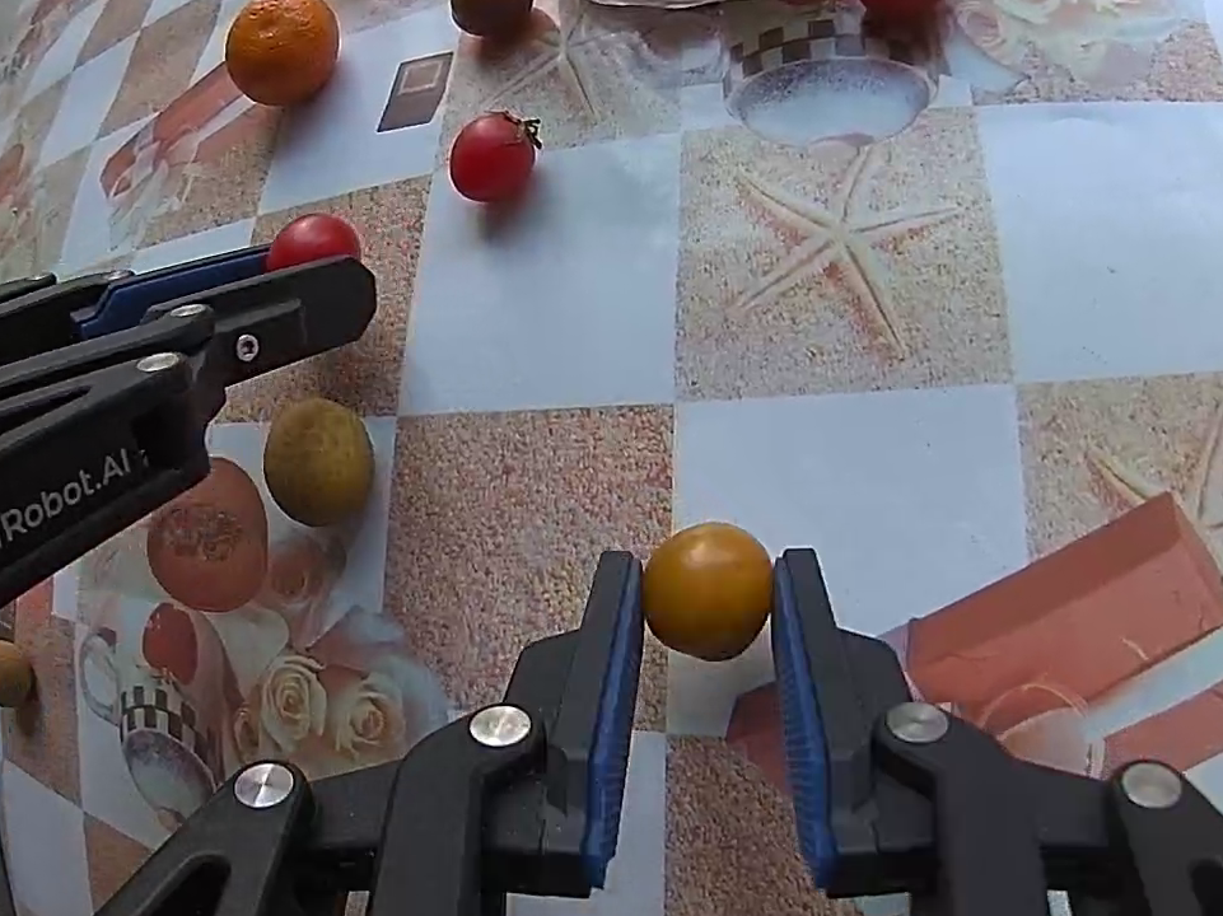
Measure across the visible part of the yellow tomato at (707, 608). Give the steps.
True size ≈ 2.1 cm
Opposite edges: (707, 523), (707, 660)
Size in the image = 660 - 523 = 137 px
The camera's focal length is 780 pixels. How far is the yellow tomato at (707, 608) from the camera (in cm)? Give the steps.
Depth = focal length × true size / size in the image = 780 × 2.1 / 137 = 12.0 cm
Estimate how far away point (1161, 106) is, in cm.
14.5
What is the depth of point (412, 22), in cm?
20.9
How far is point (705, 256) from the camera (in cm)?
16.1
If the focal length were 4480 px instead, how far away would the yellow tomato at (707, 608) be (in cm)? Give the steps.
Depth = focal length × true size / size in the image = 4480 × 2.1 / 137 = 68.7 cm
